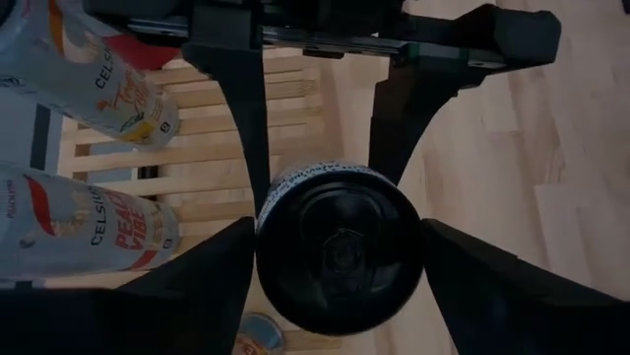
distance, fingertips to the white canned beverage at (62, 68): 180 millimeters.
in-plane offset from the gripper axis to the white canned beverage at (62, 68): Left: 149 millimeters; up: 54 millimeters.
